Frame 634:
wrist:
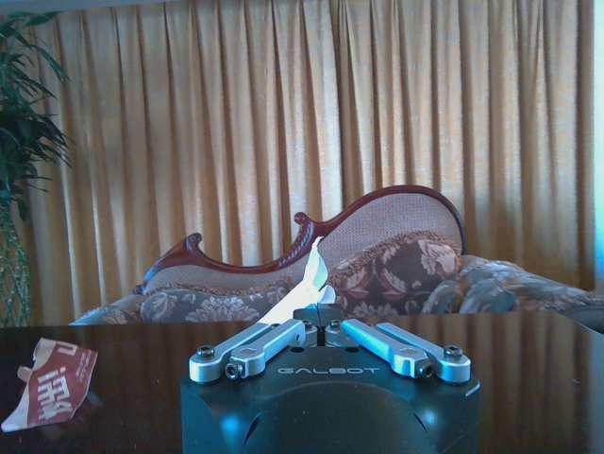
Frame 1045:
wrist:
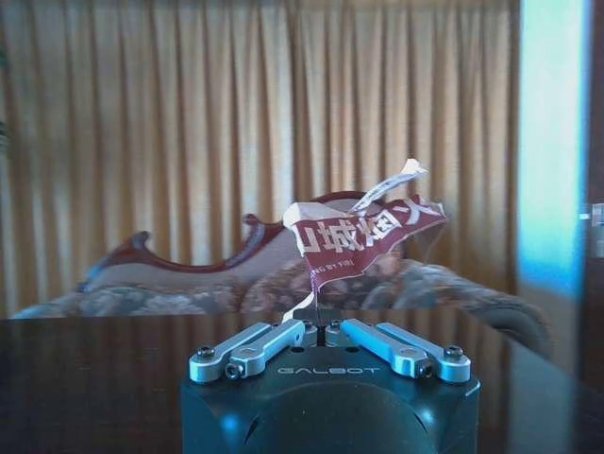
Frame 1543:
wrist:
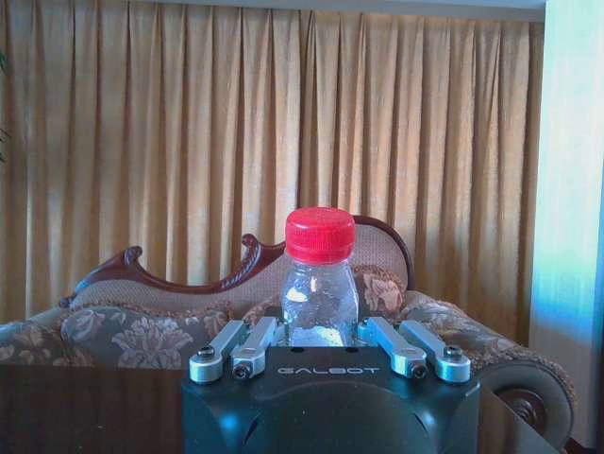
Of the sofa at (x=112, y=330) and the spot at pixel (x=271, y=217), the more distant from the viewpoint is the spot at pixel (x=271, y=217).
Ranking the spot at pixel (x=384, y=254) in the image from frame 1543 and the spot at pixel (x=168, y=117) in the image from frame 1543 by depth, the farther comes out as the spot at pixel (x=168, y=117) in the image from frame 1543.
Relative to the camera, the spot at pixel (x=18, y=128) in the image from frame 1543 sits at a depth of 227 centimeters.
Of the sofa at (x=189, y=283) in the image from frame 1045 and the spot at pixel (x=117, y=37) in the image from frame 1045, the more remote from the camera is the spot at pixel (x=117, y=37) in the image from frame 1045.
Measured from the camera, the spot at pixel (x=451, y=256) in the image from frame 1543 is 243 centimeters away.
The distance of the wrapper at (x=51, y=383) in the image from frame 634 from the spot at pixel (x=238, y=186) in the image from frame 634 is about 203 centimeters.
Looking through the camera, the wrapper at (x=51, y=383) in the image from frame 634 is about 45 centimeters away.
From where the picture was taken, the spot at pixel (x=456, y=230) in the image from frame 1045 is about 253 centimeters away.
